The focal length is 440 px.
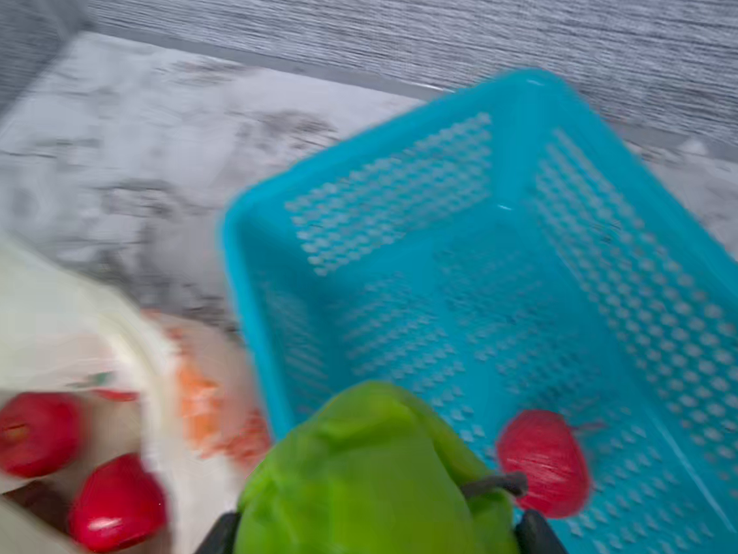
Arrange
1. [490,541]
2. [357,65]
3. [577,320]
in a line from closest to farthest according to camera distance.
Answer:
[490,541] < [577,320] < [357,65]

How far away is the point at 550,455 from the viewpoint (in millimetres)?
259

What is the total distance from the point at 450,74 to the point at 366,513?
46.2 centimetres

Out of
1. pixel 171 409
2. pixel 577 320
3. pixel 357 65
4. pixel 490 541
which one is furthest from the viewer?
pixel 357 65

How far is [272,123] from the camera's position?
0.531m

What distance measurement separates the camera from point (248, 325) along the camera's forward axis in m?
0.264

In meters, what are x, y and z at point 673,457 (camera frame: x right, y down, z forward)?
(0.206, 0.114, 0.286)

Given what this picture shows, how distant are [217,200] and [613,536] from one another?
0.448m

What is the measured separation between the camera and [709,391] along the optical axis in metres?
0.262

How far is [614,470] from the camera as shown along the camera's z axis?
0.948 feet

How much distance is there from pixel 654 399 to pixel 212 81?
1.931 ft

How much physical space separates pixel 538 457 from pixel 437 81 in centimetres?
36.7

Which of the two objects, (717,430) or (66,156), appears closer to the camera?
(717,430)

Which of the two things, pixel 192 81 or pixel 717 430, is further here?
pixel 192 81

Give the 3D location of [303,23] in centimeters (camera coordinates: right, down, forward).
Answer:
(-7.2, -26.3, 50.8)

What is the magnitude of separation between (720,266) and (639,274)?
55 mm

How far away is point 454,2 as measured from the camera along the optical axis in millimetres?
413

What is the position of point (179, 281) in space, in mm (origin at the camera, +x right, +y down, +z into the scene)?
(-187, 5, 438)

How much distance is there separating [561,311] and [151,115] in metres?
0.531

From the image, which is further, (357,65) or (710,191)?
(357,65)

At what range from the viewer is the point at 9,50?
0.579 m

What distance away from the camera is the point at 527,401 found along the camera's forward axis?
31.8 centimetres

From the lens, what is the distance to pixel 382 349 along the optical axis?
356mm
